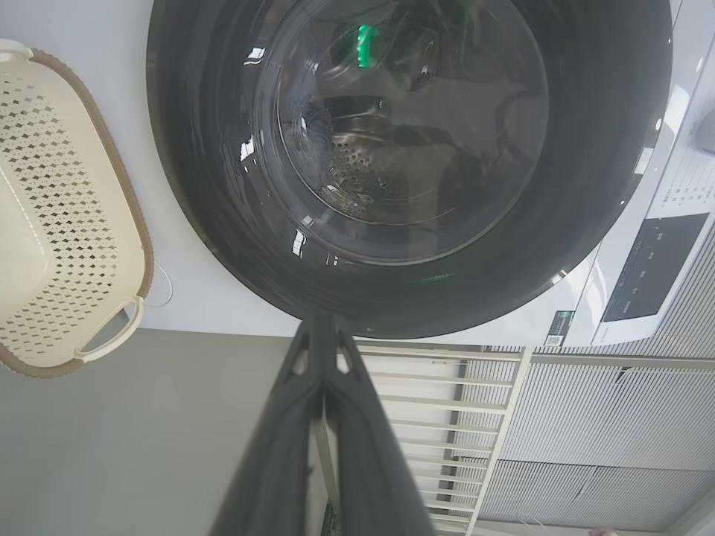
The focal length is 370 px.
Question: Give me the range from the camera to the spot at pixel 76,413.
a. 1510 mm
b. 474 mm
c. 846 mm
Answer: b

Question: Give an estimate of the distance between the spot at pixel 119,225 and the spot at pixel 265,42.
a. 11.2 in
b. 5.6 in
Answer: a

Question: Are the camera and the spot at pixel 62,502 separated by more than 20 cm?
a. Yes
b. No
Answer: a

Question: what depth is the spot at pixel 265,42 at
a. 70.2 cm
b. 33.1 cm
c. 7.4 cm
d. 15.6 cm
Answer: b

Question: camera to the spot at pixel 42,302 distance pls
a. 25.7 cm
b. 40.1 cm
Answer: b

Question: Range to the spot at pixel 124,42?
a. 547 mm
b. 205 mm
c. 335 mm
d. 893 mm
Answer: c

